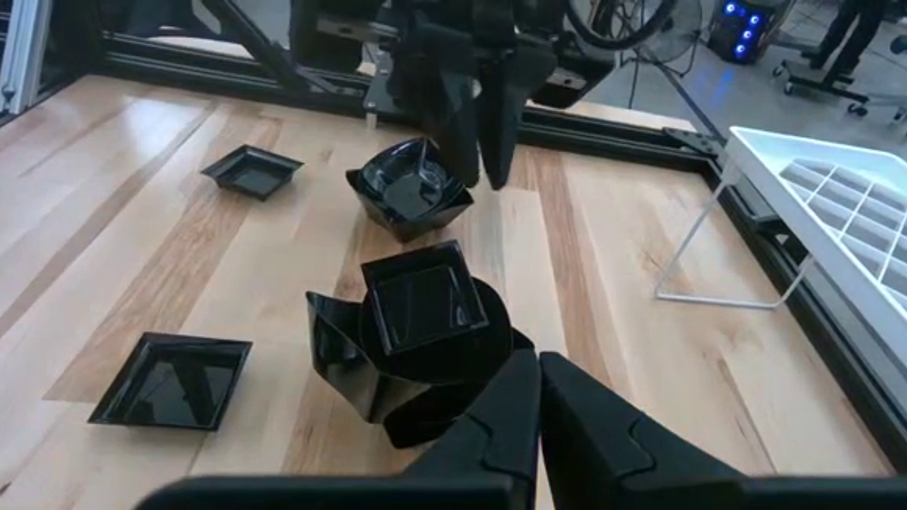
After going 6.6 cm forward, am I still short of the square plate at pixel (171, 388)?

yes

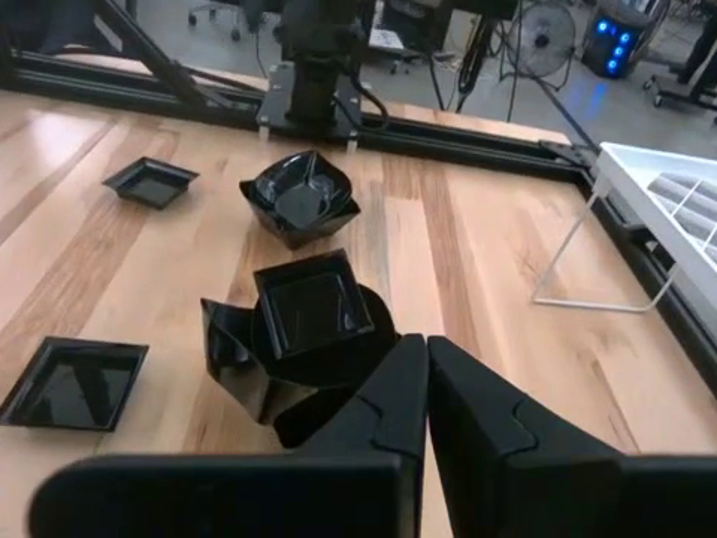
After going 10 cm forward, am I still short of the square plate at pixel (69, 393)?

yes

